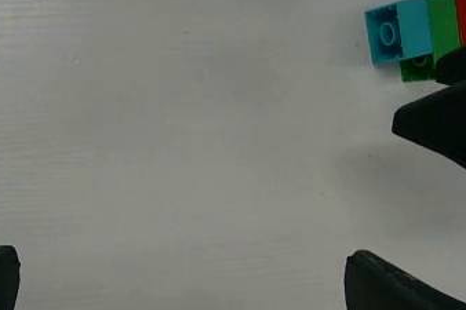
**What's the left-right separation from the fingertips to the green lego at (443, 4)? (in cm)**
Right: 14.2 cm.

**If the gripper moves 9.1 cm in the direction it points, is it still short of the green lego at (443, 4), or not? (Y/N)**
Y.

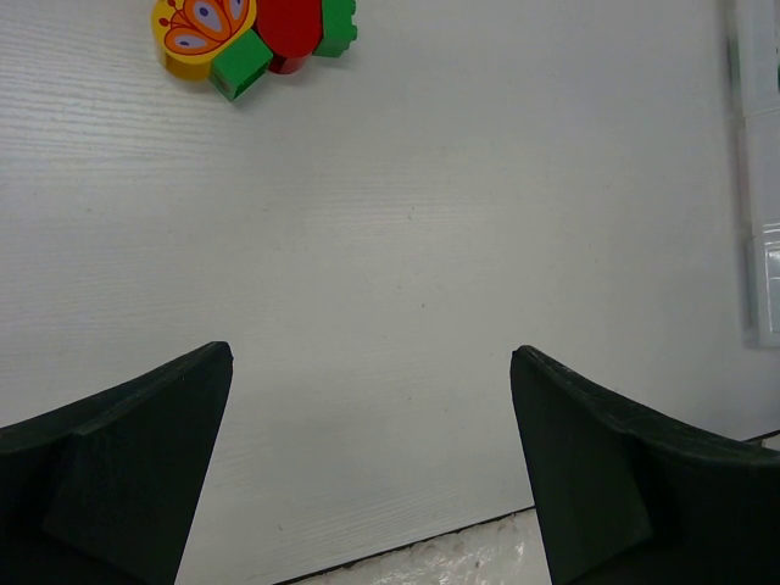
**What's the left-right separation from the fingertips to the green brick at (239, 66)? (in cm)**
Left: 8.0 cm.

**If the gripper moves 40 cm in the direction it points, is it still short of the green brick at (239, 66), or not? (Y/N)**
N.

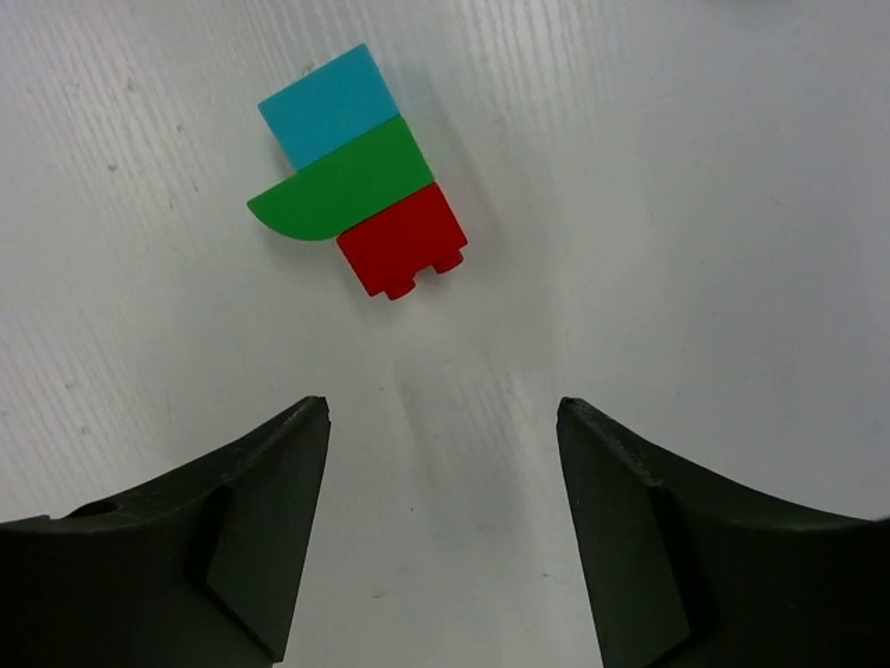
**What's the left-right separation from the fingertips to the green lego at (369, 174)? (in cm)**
Left: 1.9 cm.

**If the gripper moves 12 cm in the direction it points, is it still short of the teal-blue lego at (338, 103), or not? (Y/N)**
N.

